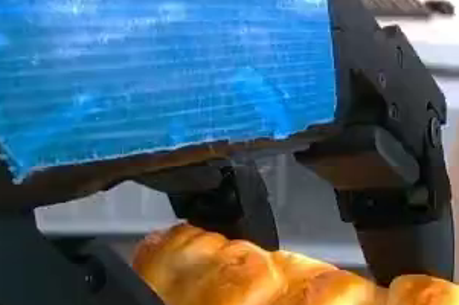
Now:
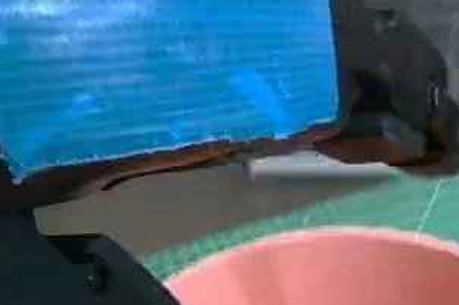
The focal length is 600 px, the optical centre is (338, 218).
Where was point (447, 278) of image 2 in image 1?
out of view
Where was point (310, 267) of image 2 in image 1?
out of view
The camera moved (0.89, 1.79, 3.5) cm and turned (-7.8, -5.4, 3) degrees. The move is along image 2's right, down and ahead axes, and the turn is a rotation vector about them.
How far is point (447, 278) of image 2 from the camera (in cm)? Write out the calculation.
Match in image 1: out of view, so can't triangulate
Estimated depth ~ 25.5 cm
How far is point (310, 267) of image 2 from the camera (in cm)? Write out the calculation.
Match in image 1: out of view, so can't triangulate
Estimated depth ~ 26.3 cm
